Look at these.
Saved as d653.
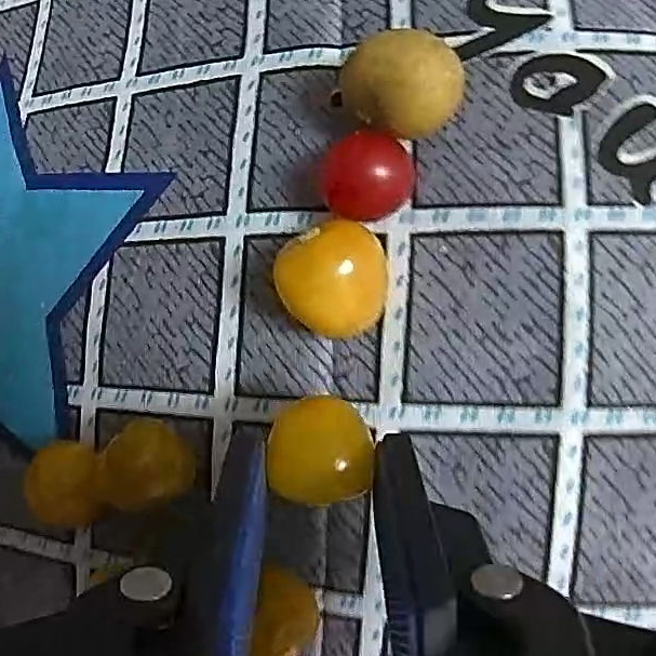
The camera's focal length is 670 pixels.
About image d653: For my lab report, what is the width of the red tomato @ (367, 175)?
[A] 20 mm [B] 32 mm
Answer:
[A]
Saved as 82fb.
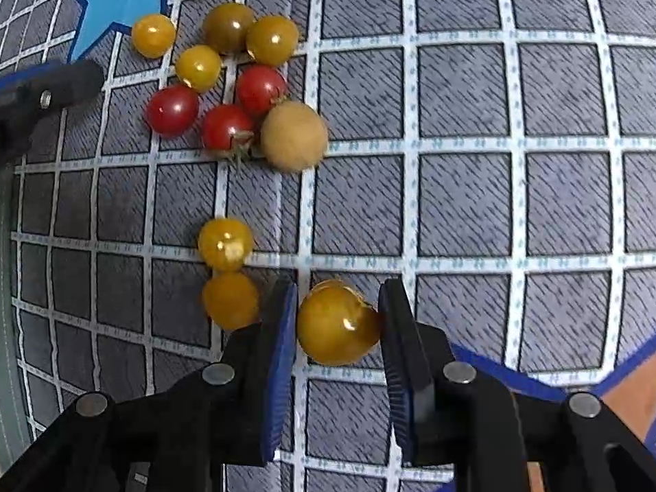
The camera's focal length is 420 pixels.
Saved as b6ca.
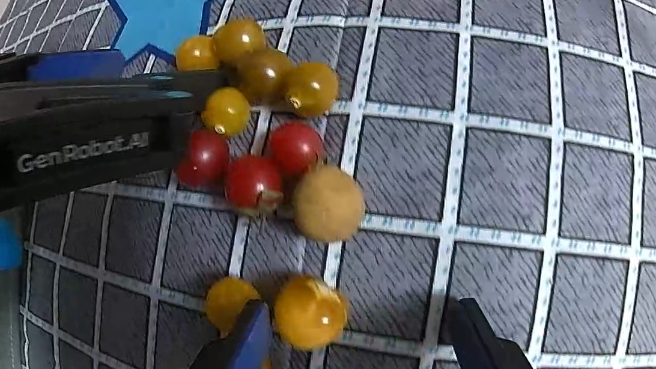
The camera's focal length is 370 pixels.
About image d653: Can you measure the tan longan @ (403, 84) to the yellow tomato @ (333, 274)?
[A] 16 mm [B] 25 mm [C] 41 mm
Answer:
[C]
